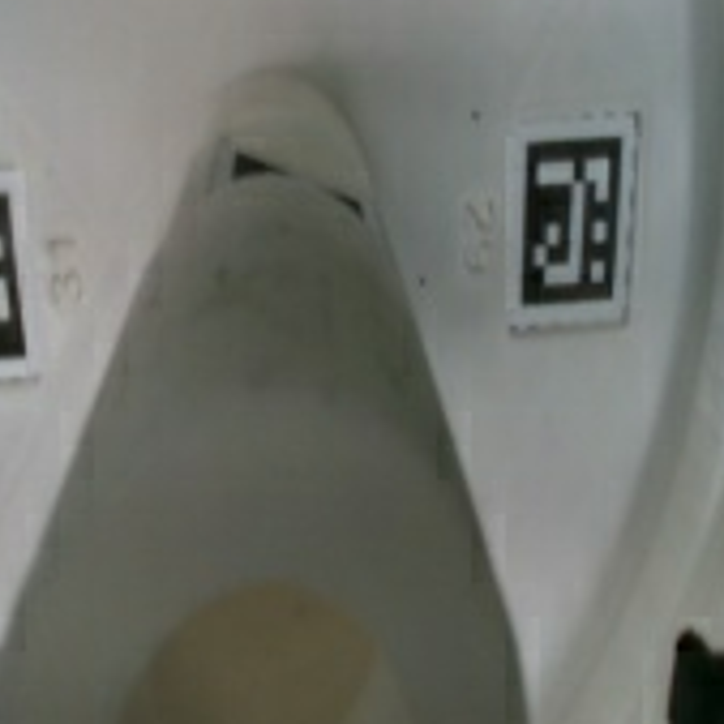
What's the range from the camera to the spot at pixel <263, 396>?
Approximately 48 mm
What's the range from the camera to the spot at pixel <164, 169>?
Approximately 135 mm
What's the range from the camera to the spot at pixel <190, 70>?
Approximately 132 mm
